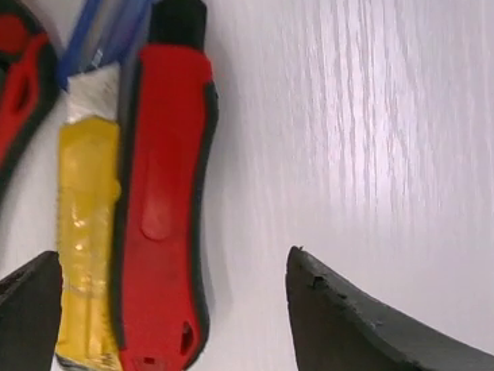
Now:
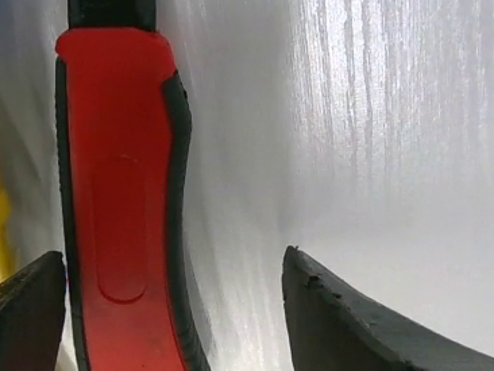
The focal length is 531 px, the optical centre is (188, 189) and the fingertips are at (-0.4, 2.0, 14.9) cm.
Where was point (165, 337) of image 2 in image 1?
[181, 274]
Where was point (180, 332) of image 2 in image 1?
[192, 272]
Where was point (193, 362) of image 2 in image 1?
[198, 299]
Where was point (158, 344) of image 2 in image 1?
[175, 279]
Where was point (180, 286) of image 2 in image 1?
[196, 234]
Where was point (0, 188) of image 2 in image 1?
[115, 176]
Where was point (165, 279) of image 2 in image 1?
[186, 228]
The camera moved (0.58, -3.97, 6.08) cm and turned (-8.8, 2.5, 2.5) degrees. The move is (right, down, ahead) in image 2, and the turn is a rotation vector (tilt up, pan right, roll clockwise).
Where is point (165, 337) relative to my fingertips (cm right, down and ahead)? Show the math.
Match in image 1: (181, 274)
Lens distortion: small
Corrected for the turn = (181, 274) rotated by (8.8, -2.5, -2.5) degrees = (160, 193)
Parallax in y = 193 - 337 = -144 px
Pixels from centre = 193 - 189 = 4 px
Depth = (focal length · move down - pixels from centre · move ahead) / parallax = (531 · (-3.97) - 4 · 6.08) / (-144) = (-2108.07 - 24.32) / (-144) = -2132.39 / (-144) = 14.8 cm
Right of the camera = (x - centre x) · depth / focal length = (165 - 188) · 14.8 / 531 = -0.6 cm
Down from the camera = (y - centre y) · depth / focal length = (337 - 189) · 14.8 / 531 = 4.1 cm
Offset = (right, down, depth) - fingertips = (-0.6, 4.1, 14.8) - (-0.4, 2.0, 14.9) = (-0.2, 2.1, -0.1) cm
Between the fingers? maybe
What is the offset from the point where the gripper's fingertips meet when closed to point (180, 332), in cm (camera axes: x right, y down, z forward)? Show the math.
Match in image 1: (192, 272)
Lens distortion: small
Corrected for the turn = (192, 272) rotated by (8.8, -2.5, -2.5) degrees = (171, 190)
Parallax in y = 190 - 332 = -142 px
Pixels from centre = 190 - 189 = 1 px
Depth = (focal length · move down - pixels from centre · move ahead) / parallax = (531 · (-3.97) - 1 · 6.08) / (-142) = (-2108.07 - 6.08) / (-142) = -2114.15 / (-142) = 14.9 cm
Right of the camera = (x - centre x) · depth / focal length = (180 - 188) · 14.9 / 531 = -0.2 cm
Down from the camera = (y - centre y) · depth / focal length = (332 - 189) · 14.9 / 531 = 4.0 cm
Offset = (right, down, depth) - fingertips = (-0.2, 4.0, 14.9) - (-0.4, 2.0, 14.9) = (0.2, 2.0, 0.0) cm
Between the fingers? maybe
